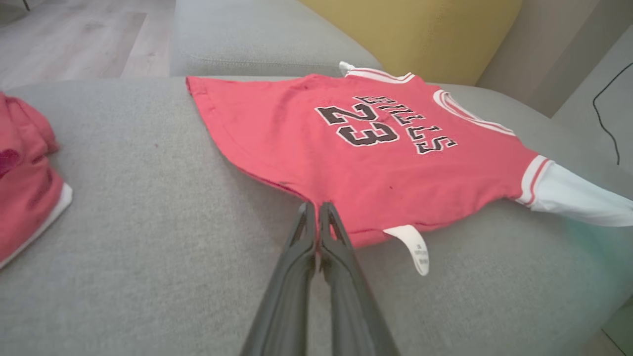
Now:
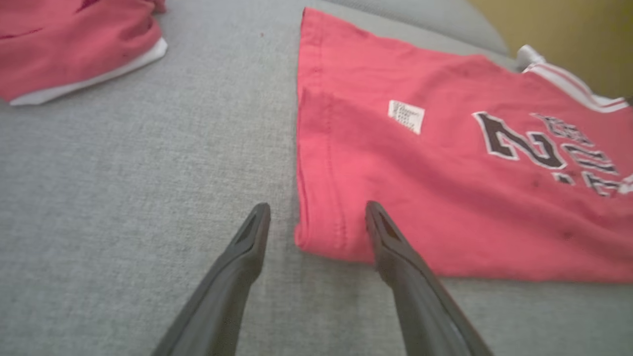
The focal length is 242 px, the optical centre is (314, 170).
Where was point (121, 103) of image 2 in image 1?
[48, 263]
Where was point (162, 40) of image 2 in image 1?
[66, 186]
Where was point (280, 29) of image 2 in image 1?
[173, 132]
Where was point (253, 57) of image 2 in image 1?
[154, 172]
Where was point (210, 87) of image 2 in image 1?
[123, 218]
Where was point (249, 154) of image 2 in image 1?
[172, 268]
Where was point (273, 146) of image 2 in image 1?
[190, 253]
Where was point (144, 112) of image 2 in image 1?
[71, 265]
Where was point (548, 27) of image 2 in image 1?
[403, 40]
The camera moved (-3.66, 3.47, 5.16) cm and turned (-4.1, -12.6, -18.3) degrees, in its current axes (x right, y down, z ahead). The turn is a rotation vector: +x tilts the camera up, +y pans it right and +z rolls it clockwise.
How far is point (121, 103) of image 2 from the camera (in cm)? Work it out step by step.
Match in image 1: (48, 263)
Lens distortion: too large to triangulate
Depth by eye: about 13.0 cm
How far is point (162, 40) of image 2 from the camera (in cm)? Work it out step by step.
Match in image 1: (66, 186)
Lens distortion: too large to triangulate
Depth by eye: about 16.4 cm
